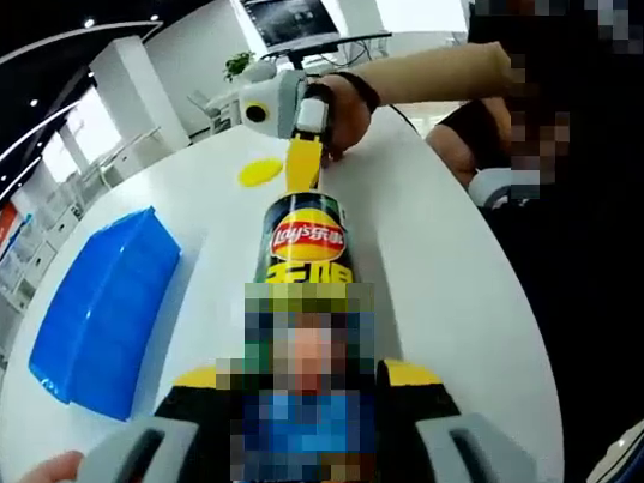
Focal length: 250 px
Euclidean distance the chip can at (304, 246) to the round yellow plastic lid at (258, 173) ... 10.9 inches
true width of the chip can at (304, 246) ... 2.0 inches
proximity winner the round yellow plastic lid at (258, 173) vs the chip can at (304, 246) ... the chip can
